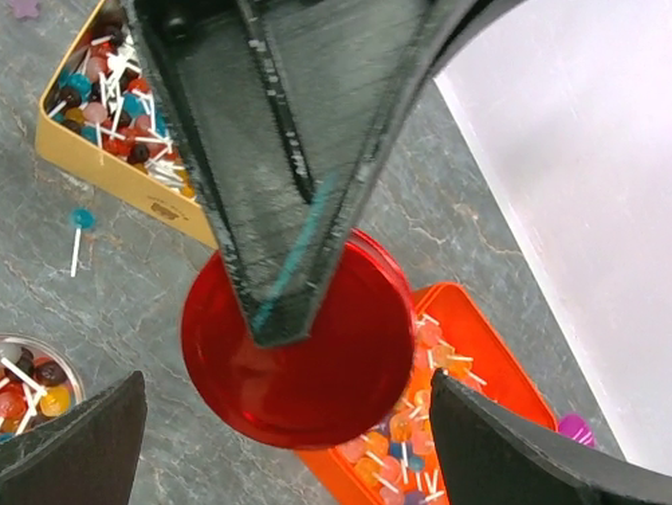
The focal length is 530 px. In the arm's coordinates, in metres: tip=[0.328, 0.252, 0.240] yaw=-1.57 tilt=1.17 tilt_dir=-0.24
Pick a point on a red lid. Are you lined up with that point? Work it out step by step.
Red lid: at (313, 394)
Spot straight below the gripper: (287, 388)
Error right in the image ≈ 0.001 m
Error up in the image ≈ -0.003 m
Image right, in the arm's axes = (cos(yaw), sin(yaw)) = (cos(-1.57), sin(-1.57)) = (0.001, -1.000)
Image up, in the arm's axes = (-sin(yaw), cos(yaw)) = (1.000, 0.001)
Move = error right × image right + error up × image up = 0.001 × (0.001, -1.000) + (-0.003) × (1.000, 0.001) = (-0.003, -0.001) m
Target = tip + move = (0.328, 0.252) + (-0.003, -0.001) = (0.325, 0.251) m
Distance to move = √((-0.003)² + (-0.001)²) = 0.003 m
Lined up (within 0.02 m)? 0.003 < 0.02, so yes
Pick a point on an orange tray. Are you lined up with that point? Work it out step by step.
Orange tray: at (467, 331)
Spot straight below the gripper: (287, 388)
Error right in the image ≈ 0.286 m
Error up in the image ≈ 0.082 m
Image right, in the arm's axes = (cos(yaw), sin(yaw)) = (cos(-1.57), sin(-1.57)) = (0.001, -1.000)
Image up, in the arm's axes = (-sin(yaw), cos(yaw)) = (1.000, 0.001)
Move = error right × image right + error up × image up = 0.286 × (0.001, -1.000) + 0.082 × (1.000, 0.001) = (0.082, -0.286) m
Target = tip + move = (0.328, 0.252) + (0.082, -0.286) = (0.410, -0.034) m
Distance to move = √(0.082² + (-0.286)²) = 0.298 m
Lined up (within 0.02 m)? 0.298 ≥ 0.02, so no
